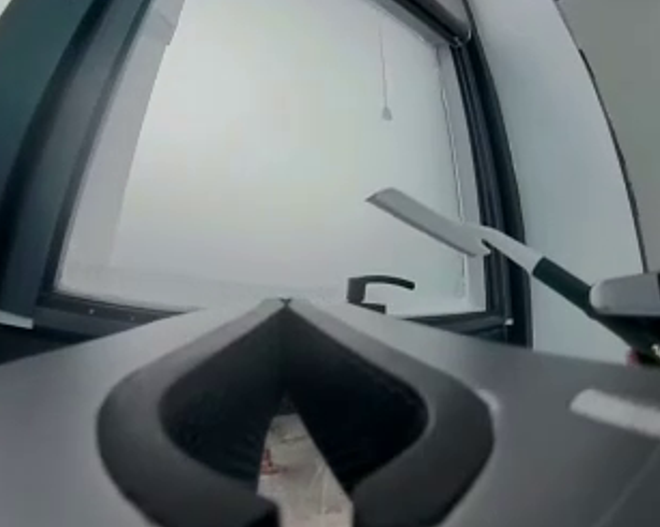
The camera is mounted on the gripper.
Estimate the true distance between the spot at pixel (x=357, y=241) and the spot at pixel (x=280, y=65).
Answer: The distance separating the spot at pixel (x=357, y=241) and the spot at pixel (x=280, y=65) is roughly 0.322 m.
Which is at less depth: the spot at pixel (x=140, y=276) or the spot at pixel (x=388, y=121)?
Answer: Of the spot at pixel (x=140, y=276) and the spot at pixel (x=388, y=121), the lower depth value goes to the spot at pixel (x=140, y=276).
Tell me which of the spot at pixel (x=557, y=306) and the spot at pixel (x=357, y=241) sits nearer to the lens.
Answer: Measured from the camera, the closer of the spot at pixel (x=557, y=306) and the spot at pixel (x=357, y=241) is the spot at pixel (x=357, y=241).
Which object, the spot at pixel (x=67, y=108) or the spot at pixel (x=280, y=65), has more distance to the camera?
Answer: Of the spot at pixel (x=67, y=108) and the spot at pixel (x=280, y=65), the one farther from the camera is the spot at pixel (x=280, y=65).
